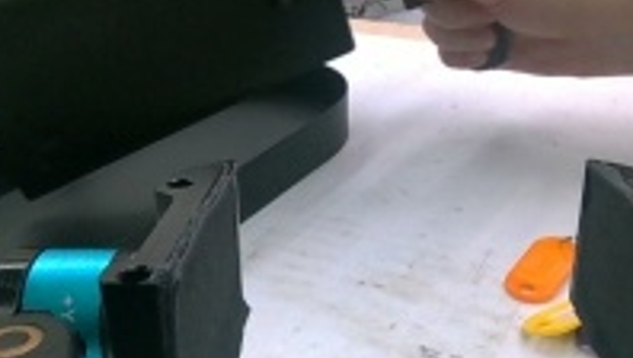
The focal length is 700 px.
<question>what is distance of the case at (135, 23) to the camera
Answer in centimetres.</question>
<answer>That's 33.6 cm.</answer>
<question>Okay, how far behind the spot at (212, 298) does the spot at (330, 257) sit? Answer in centimetres.</question>
<answer>Around 22.3 cm deeper.</answer>
<question>Looking at this photo, would you say the spot at (420, 234) is nearer to the camera than the spot at (602, 199)?</question>
<answer>no</answer>
<question>So how far away from us is the spot at (596, 324) in this picture? Answer in centimetres.</question>
<answer>Estimated at 10.4 cm.</answer>
<question>How far does the camera sit from the spot at (49, 158)? Answer in centimetres.</question>
<answer>The camera is 34.4 cm from the spot at (49, 158).</answer>
